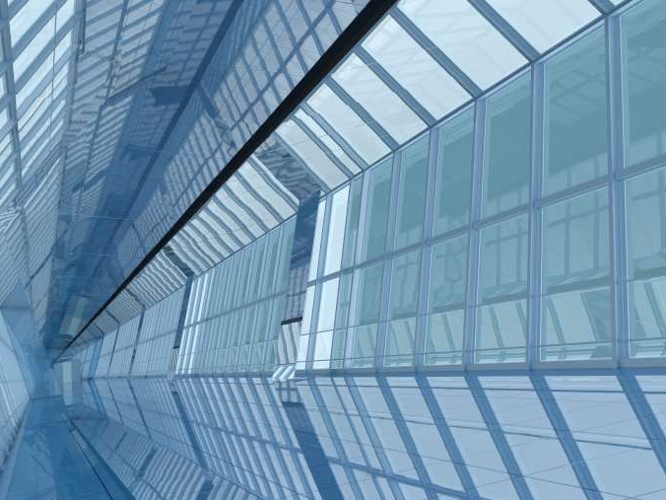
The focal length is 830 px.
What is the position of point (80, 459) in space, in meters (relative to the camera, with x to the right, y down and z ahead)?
(-2.81, 2.22, 10.15)

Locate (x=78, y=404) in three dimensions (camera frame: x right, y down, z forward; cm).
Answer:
(-762, 442, 2691)

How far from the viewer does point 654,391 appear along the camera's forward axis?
7869mm

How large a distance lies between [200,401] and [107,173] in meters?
5.70

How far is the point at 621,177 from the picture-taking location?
428 inches

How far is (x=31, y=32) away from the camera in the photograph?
8038 millimetres

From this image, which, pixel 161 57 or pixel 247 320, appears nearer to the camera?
pixel 161 57

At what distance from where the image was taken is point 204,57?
8.59 metres

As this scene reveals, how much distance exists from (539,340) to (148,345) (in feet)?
154

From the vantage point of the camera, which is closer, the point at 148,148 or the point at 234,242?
the point at 148,148

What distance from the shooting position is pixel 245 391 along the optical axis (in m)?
19.1

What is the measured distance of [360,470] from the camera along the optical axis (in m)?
6.19

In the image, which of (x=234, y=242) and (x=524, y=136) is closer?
(x=234, y=242)

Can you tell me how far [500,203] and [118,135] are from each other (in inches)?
1176

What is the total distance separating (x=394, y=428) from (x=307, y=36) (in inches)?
145

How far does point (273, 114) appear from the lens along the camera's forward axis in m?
11.0

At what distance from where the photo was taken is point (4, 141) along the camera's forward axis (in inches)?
481

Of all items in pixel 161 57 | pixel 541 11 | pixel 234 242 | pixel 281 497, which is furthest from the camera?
pixel 234 242

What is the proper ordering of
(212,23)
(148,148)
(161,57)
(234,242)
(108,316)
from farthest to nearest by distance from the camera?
1. (108,316)
2. (234,242)
3. (148,148)
4. (161,57)
5. (212,23)

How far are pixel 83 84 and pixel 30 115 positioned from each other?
173 centimetres

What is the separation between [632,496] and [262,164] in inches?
411

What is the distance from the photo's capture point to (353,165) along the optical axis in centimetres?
1879

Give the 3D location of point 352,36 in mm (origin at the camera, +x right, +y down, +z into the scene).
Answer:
(204, -2148, 8383)
